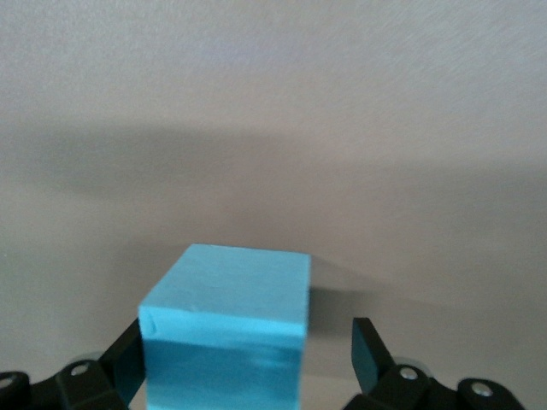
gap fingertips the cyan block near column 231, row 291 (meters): 0.05
